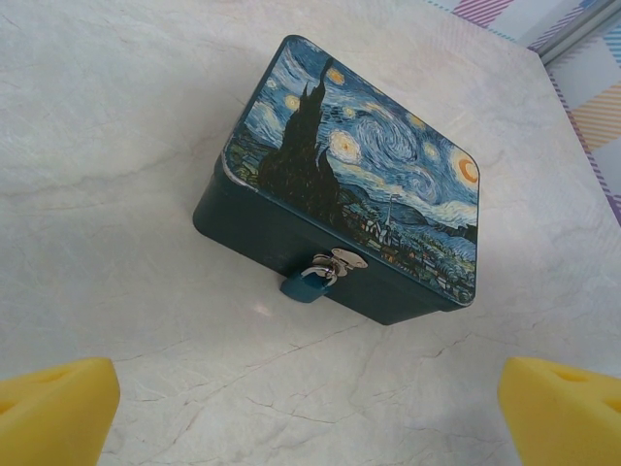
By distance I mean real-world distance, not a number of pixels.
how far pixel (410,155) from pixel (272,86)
10.3cm.

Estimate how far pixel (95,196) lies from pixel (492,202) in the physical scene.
38.9cm.

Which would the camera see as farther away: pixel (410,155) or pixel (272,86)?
Pixel (410,155).

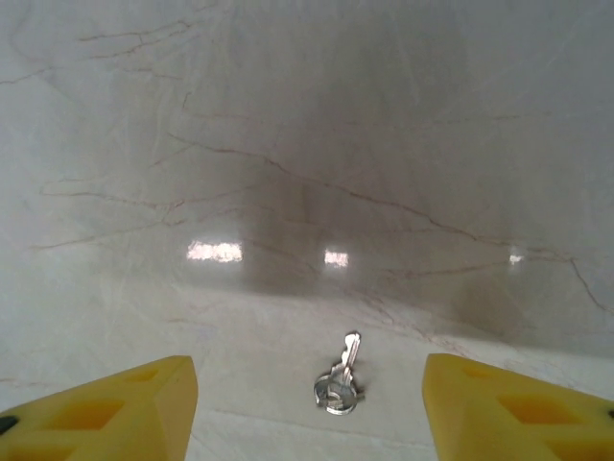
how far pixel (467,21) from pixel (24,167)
12.7cm.

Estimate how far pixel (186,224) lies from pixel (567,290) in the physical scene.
10.2cm.

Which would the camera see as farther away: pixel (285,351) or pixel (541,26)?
Pixel (285,351).

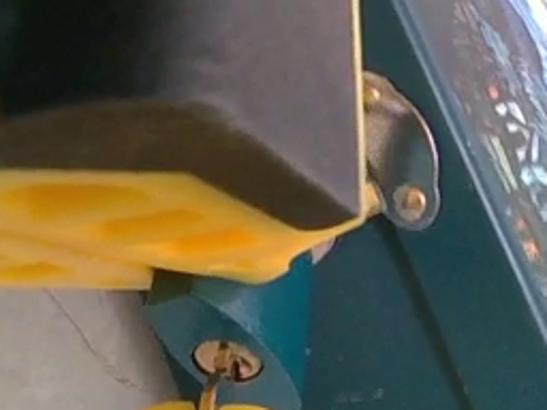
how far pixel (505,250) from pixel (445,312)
1.2cm.

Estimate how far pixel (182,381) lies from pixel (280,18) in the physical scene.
13.2cm.

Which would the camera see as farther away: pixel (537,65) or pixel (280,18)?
Pixel (537,65).

